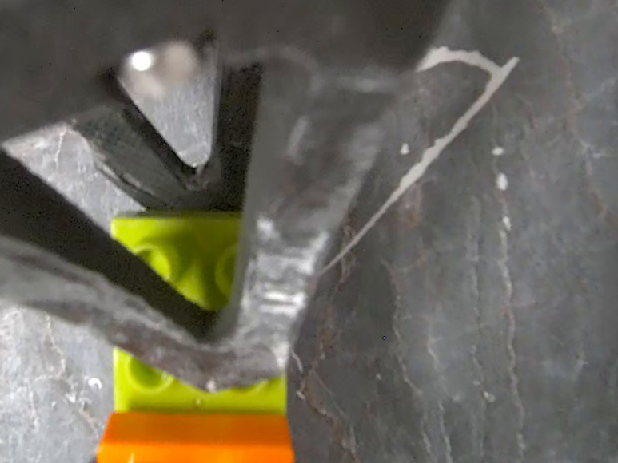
> Tell me the distance between the camera and the surface at (x=564, y=346). Give it in cm. Digits only.
15.3
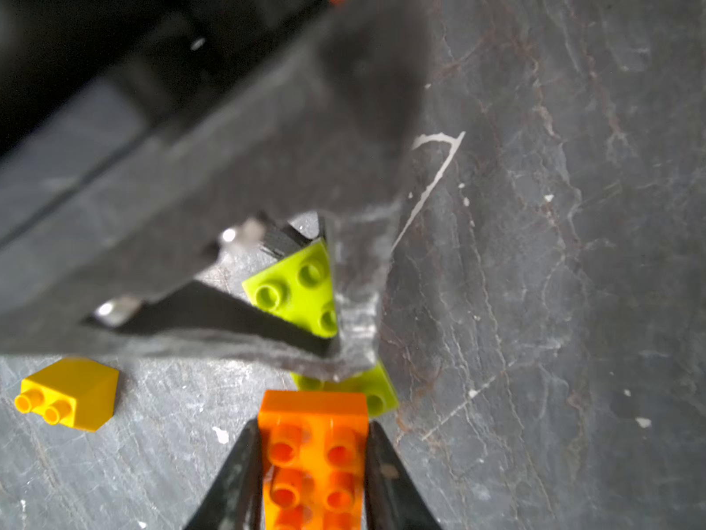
> Tell me the distance between the camera and the surface at (x=88, y=478). Give it in cm. Digits only.
17.3
